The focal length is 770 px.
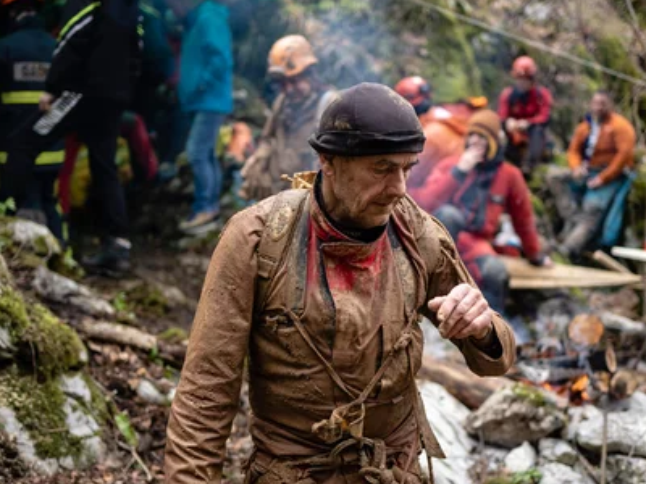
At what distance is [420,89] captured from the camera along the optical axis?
8436mm

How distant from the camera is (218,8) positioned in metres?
8.32

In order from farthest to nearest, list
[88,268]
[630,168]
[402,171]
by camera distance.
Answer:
[630,168], [88,268], [402,171]

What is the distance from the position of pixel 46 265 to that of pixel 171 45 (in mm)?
3924

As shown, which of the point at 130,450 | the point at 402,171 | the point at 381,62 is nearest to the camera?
the point at 402,171

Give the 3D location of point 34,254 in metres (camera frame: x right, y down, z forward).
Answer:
(-2.18, 0.09, 5.94)

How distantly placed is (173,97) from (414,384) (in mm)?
6987

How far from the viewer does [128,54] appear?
6.82m

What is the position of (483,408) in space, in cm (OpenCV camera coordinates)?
(114, 118, 535)

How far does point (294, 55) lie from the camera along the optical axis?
785 cm

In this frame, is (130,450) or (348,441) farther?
(130,450)

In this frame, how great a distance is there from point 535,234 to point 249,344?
6.21 metres

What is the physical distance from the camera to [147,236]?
8.35m

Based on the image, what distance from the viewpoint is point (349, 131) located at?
2.28 metres

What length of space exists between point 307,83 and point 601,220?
449cm

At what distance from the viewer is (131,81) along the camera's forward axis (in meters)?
7.03

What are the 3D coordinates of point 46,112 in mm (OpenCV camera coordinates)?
(-2330, -1094, 6632)

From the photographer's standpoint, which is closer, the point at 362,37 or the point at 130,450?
the point at 130,450

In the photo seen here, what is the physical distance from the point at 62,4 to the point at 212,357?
6585mm

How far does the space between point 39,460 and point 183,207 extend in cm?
499

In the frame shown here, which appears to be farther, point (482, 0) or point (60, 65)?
point (482, 0)

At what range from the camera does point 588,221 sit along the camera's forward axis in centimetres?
992

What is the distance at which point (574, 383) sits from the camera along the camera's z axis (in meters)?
5.79
